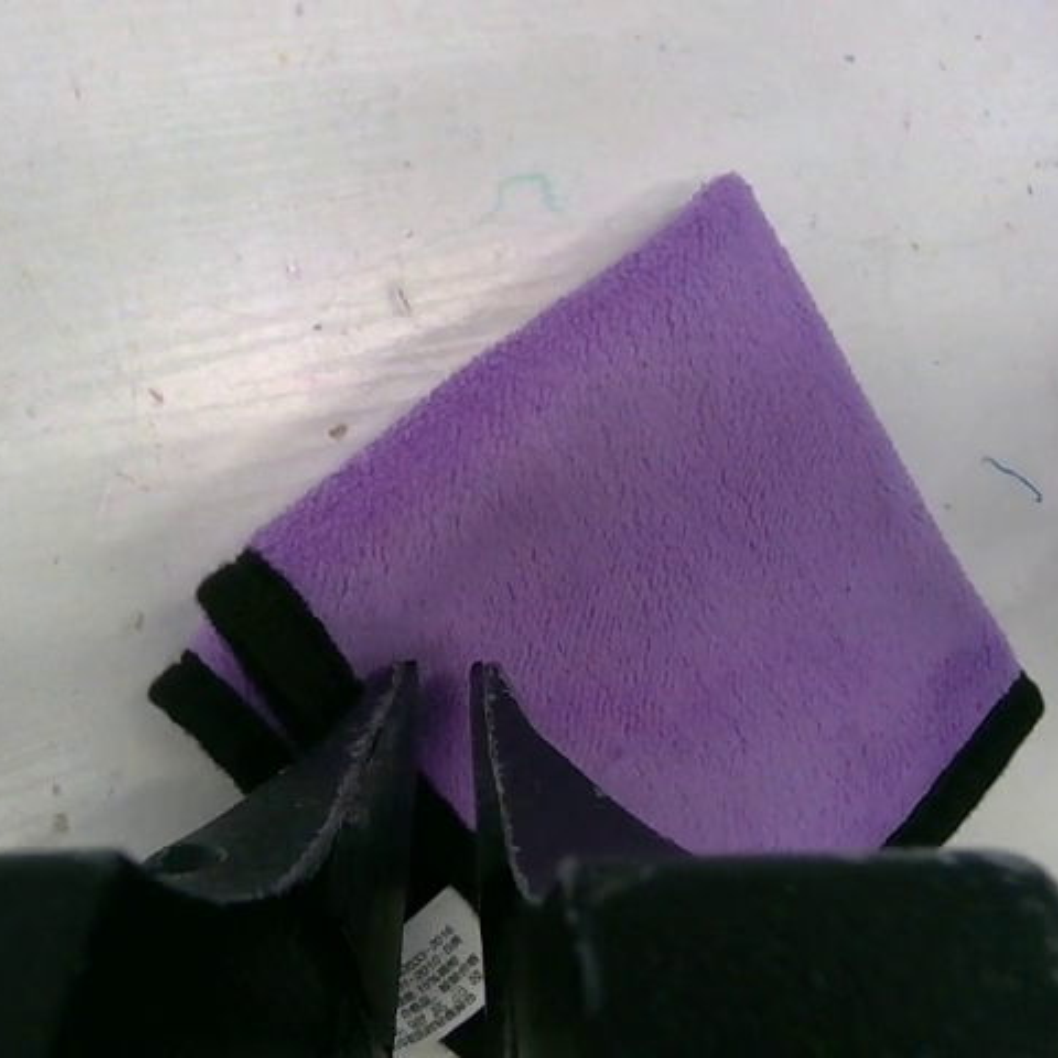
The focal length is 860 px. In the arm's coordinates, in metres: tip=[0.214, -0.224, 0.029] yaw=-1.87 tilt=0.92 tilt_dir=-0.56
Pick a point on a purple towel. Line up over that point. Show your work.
Purple towel: pixel (657, 530)
Spot straight below the gripper: (429, 670)
Error right in the image ~ 0.048 m
Error up in the image ~ 0.027 m
Image right, in the arm's axes = (cos(yaw), sin(yaw)) = (cos(-1.87), sin(-1.87)) = (-0.295, -0.956)
Image up, in the arm's axes = (-sin(yaw), cos(yaw)) = (0.956, -0.295)
Move = error right * image right + error up * image up = 0.048 * (-0.295, -0.956) + 0.027 * (0.956, -0.295) = (0.012, -0.054) m
Goal = tip + move = (0.214, -0.224) + (0.012, -0.054) = (0.226, -0.278) m
Distance to move = sqrt(0.012**2 + (-0.054)**2) = 0.055 m
Lined up before moving (within 0.02 m)? 0.055 >= 0.02, so no
